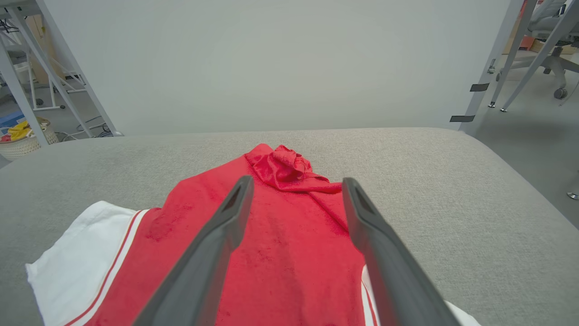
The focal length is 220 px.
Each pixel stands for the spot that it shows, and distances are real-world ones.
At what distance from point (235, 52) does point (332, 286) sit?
0.604 metres

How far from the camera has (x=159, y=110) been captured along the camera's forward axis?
0.738m

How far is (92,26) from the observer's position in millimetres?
589

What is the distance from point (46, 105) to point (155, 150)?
2472 mm

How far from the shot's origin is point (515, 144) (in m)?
1.130

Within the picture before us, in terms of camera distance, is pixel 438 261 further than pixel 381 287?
Yes

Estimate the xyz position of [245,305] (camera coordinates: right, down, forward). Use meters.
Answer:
(-0.039, 0.127, 0.195)

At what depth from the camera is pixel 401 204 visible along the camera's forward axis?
298mm

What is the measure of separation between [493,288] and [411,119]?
0.550 m

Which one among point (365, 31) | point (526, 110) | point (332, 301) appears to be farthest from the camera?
point (526, 110)

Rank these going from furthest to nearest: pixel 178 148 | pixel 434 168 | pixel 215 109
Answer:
pixel 215 109, pixel 178 148, pixel 434 168

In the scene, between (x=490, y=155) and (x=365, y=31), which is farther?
(x=365, y=31)

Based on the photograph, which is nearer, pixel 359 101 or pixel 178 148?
pixel 178 148

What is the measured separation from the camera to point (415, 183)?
0.330 m

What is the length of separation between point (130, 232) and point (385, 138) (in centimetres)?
44.5

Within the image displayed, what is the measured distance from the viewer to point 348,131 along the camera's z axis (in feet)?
1.595

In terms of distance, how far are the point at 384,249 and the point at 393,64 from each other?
2.076 feet

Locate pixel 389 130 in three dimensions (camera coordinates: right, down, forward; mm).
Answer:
(220, -70, 482)

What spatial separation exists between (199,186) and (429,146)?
40.9 cm

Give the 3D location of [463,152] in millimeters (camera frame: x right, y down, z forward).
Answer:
(320, -17, 399)

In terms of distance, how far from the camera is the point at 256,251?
0.226m

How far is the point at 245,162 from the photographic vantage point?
34.2 cm

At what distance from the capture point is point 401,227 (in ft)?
0.881
